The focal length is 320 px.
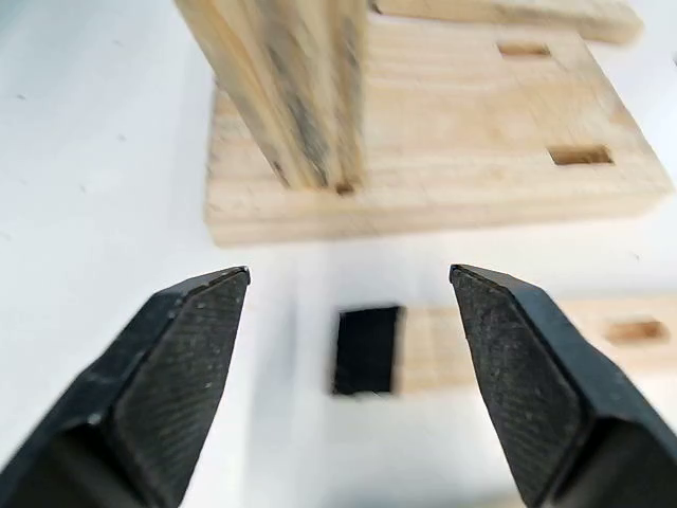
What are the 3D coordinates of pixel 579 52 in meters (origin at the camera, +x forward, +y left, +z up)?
(0.202, -0.150, 0.137)

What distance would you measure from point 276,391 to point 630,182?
197 millimetres

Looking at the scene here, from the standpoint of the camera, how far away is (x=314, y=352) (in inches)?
5.39

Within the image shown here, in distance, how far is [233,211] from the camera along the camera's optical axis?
0.463ft

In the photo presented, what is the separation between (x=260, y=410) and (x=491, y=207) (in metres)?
0.14

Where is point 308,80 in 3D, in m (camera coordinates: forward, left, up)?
(0.101, 0.011, 0.058)

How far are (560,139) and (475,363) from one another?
147 millimetres

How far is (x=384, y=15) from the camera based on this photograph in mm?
218

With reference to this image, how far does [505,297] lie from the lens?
0.223 feet

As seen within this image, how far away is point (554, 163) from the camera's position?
6.35 inches

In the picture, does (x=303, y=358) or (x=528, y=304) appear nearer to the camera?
(x=528, y=304)

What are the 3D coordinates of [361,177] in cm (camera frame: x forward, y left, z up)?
(14.8, -0.8, 4.1)

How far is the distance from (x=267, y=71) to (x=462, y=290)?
0.285 feet

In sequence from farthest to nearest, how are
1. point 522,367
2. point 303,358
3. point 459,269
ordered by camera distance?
1. point 303,358
2. point 459,269
3. point 522,367

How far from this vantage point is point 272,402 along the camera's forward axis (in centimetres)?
12.8

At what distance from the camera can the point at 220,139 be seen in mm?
156

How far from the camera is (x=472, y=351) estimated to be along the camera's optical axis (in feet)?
0.29

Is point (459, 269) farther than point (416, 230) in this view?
No

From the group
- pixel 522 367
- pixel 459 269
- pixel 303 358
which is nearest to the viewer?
pixel 522 367

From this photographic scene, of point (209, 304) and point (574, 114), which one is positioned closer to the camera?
point (209, 304)

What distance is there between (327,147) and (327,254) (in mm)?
51

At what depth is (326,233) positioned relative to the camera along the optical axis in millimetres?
154

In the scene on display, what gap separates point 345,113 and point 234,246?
0.08 metres
